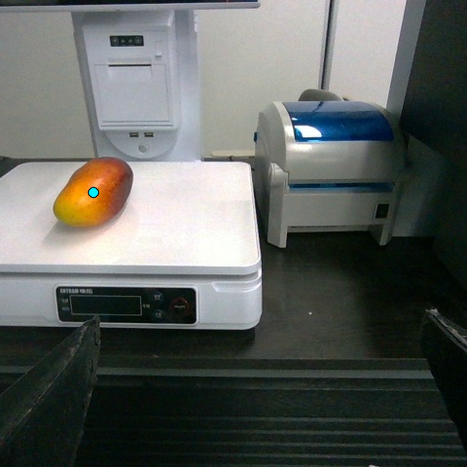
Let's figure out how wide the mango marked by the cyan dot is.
It measures about 6.0 centimeters.
